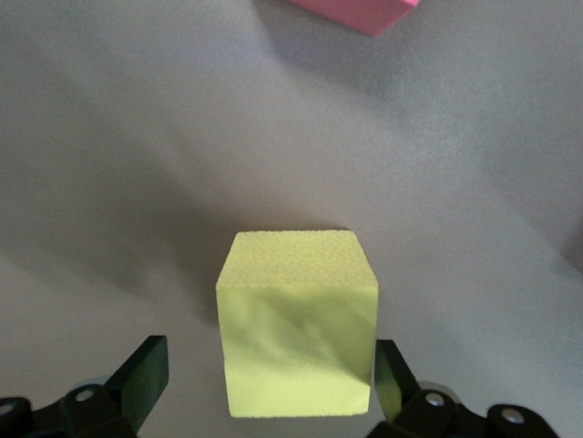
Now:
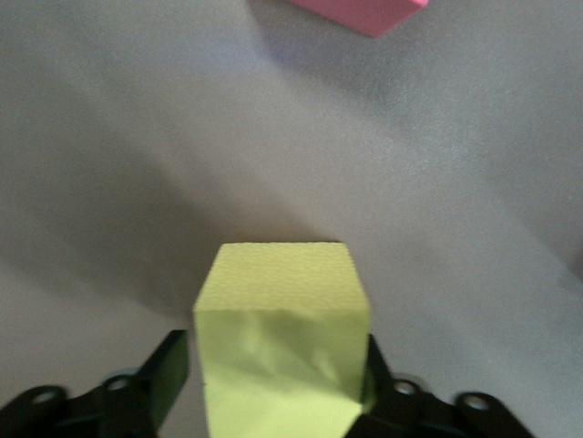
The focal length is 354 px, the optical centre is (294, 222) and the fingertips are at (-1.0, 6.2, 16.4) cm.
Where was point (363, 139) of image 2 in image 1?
[364, 132]
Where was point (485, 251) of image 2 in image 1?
[481, 239]
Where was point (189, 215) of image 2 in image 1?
[197, 207]
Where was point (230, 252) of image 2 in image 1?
[245, 239]
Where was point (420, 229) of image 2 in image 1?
[419, 218]
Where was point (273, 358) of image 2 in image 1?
[288, 334]
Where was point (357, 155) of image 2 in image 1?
[358, 147]
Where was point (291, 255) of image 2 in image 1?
[303, 242]
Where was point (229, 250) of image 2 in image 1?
[244, 237]
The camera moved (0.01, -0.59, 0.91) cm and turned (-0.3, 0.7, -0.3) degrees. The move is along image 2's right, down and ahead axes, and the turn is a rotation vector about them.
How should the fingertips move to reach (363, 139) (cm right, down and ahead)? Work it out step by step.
In image 1: (364, 132)
Lens distortion: small
With the camera's turn undone = (364, 132) rotated by (0.3, -0.7, 0.3) degrees = (360, 131)
Shift in y = 131 − 139 = -8 px, too small to triangulate
Depth by eye ≈ 15.6 cm
Right of the camera = (x − centre x) × depth ÷ focal length = (363 − 294) × 15.6 ÷ 354 = 3.0 cm
Down from the camera = (y − centre y) × depth ÷ focal length = (139 − 222) × 15.6 ÷ 354 = -3.7 cm
Offset = (right, down, depth) − fingertips = (3.0, -3.7, 15.6) − (-1.0, 6.2, 16.4) = (4.0, -9.9, -0.8) cm
Would closing now pinch that exact spot? no
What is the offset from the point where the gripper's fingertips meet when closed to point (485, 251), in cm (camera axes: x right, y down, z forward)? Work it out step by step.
In image 1: (481, 239)
Lens distortion: small
With the camera's turn undone = (481, 239) rotated by (0.3, -0.7, 0.3) degrees = (475, 238)
Shift in y = 238 − 251 = -13 px
Pixels from centre = 238 − 222 = 16 px
Depth = (focal length × move down − pixels from centre × move ahead) ÷ shift = (354 × (-0.59) − 16 × 0.91) ÷ (-13) = (-208.86 − 14.56) ÷ (-13) = -223.42 ÷ (-13) = 17.2 cm
Right of the camera = (x − centre x) × depth ÷ focal length = (485 − 294) × 17.2 ÷ 354 = 9.3 cm
Down from the camera = (y − centre y) × depth ÷ focal length = (251 − 222) × 17.2 ÷ 354 = 1.4 cm
Offset = (right, down, depth) − fingertips = (9.3, 1.4, 17.2) − (-1.0, 6.2, 16.4) = (10.3, -4.8, 0.8) cm
Would closing now pinch that exact spot? no
